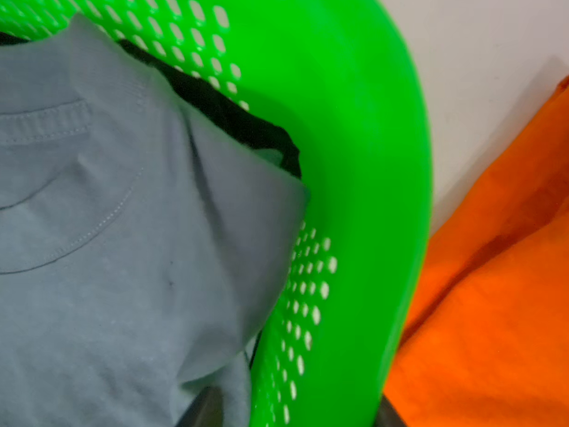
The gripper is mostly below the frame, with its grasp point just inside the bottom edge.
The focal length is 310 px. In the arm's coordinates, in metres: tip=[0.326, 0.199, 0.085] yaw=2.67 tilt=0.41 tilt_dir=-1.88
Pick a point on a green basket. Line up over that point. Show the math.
Green basket: at (269, 23)
Where the gripper would land: (286, 400)
Gap right in the image ≈ -0.005 m
Gap up in the image ≈ 0.102 m
Image right, in the arm's axes = (cos(yaw), sin(yaw)) = (cos(2.67), sin(2.67)) = (-0.891, 0.454)
Image up, in the arm's axes = (-sin(yaw), cos(yaw)) = (-0.454, -0.891)
Move = gap right * image right + gap up * image up = -0.005 * (-0.891, 0.454) + 0.102 * (-0.454, -0.891) = (-0.042, -0.093) m
Goal = tip + move = (0.326, 0.199) + (-0.042, -0.093) = (0.284, 0.106) m
Distance to move = sqrt((-0.042)^2 + (-0.093)^2) = 0.102 m
Lined up before moving (within 0.02 m)? 0.102 >= 0.02, so no
